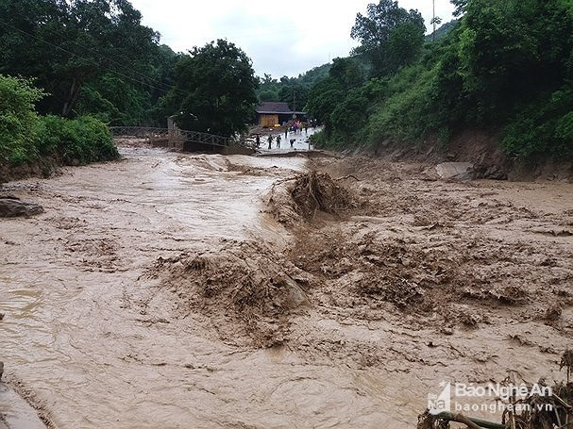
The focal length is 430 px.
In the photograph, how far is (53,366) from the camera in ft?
15.5

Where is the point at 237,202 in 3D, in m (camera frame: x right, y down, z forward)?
(-1.56, -0.39, 13.68)

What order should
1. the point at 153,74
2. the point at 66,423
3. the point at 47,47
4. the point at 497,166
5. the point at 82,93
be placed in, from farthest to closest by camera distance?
the point at 153,74 > the point at 82,93 > the point at 47,47 > the point at 497,166 > the point at 66,423

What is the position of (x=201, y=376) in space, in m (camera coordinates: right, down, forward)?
(-0.95, 1.81, 4.80)

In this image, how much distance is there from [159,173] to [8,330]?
16559 mm

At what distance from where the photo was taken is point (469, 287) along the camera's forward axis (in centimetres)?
718

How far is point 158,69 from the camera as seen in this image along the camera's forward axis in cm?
5506

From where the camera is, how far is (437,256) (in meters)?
8.60

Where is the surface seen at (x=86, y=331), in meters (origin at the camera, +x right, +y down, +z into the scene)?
(-2.59, 1.51, 5.57)

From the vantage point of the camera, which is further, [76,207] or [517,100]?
[517,100]

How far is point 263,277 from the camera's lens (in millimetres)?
6887

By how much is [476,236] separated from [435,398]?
6.43 m

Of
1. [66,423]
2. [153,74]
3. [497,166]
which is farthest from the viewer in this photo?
[153,74]

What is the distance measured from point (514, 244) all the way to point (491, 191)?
7.61 meters

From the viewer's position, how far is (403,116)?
28.5 metres

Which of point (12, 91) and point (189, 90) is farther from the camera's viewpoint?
point (189, 90)

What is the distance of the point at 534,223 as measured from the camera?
428 inches

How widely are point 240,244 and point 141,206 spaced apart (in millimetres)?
6202

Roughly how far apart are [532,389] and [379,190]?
15462mm

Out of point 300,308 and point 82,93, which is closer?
point 300,308

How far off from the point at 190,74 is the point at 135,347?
105ft

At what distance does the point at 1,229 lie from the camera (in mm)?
9586

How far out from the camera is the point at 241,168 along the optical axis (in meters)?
25.0
